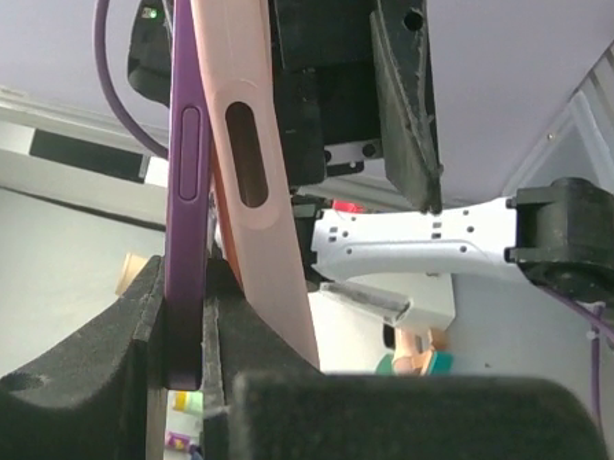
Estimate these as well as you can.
I'd like the distance from the camera to point column 574, row 162. Measure in centimetres. Number only.
75.1
pink case visible? Write 1 for yes and 0 for no.
1
Is point column 243, row 349 farther from the camera than the purple phone @ column 187, row 179, or is it the other way around?
purple phone @ column 187, row 179
